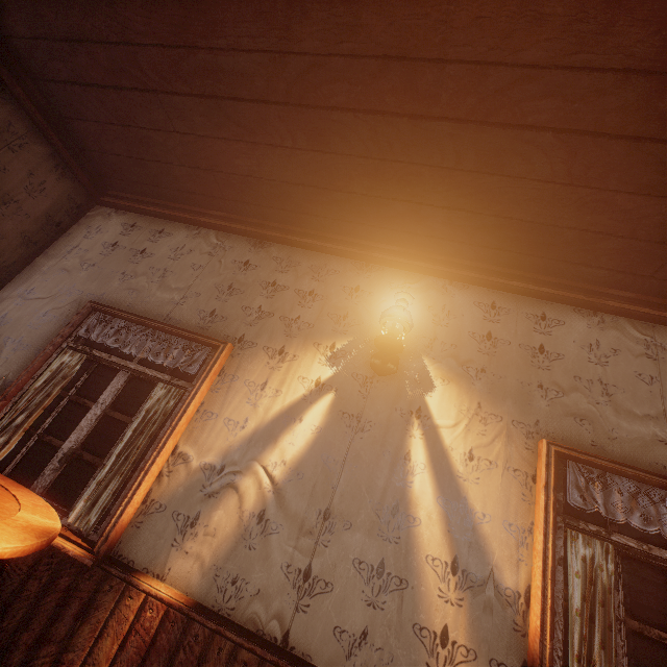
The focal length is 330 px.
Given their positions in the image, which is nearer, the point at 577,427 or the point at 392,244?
the point at 577,427

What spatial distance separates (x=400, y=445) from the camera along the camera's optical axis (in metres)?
2.34

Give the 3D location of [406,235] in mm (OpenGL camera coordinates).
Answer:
(688, 922, -3121)

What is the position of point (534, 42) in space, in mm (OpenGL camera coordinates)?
(1077, 1564, -1791)

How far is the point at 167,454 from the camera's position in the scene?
7.86ft

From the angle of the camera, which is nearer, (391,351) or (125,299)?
(391,351)

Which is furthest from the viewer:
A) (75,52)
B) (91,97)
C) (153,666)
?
(91,97)

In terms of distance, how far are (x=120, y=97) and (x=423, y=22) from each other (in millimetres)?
2695

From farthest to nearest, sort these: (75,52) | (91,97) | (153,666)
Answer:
(91,97), (75,52), (153,666)

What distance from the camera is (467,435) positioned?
92.6 inches

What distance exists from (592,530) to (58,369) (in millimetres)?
4045

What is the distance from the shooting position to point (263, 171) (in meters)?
3.11

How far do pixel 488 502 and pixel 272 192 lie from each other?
3145mm

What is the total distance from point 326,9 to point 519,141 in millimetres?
1440

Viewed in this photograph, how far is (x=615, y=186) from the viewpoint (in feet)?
7.23

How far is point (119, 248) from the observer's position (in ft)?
12.1

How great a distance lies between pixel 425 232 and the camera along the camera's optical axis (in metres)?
3.03

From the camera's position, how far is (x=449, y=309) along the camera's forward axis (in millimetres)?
2943

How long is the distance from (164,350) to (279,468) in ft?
4.69

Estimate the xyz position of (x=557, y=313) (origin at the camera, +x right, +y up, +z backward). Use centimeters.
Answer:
(190, 17, -284)

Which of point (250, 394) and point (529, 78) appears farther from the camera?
point (250, 394)

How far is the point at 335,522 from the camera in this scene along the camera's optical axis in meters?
2.12

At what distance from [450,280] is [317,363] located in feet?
4.85
